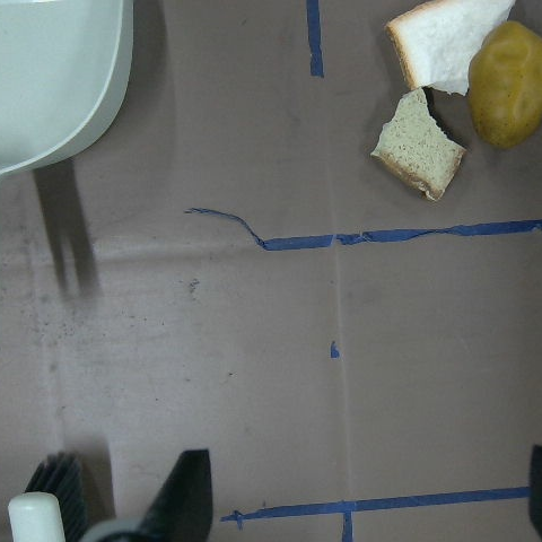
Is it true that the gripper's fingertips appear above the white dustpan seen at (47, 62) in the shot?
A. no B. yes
A. no
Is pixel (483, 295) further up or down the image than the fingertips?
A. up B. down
A. up
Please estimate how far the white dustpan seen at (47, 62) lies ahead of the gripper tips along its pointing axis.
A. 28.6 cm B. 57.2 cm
A. 28.6 cm
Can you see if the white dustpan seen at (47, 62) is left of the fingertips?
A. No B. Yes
B. Yes
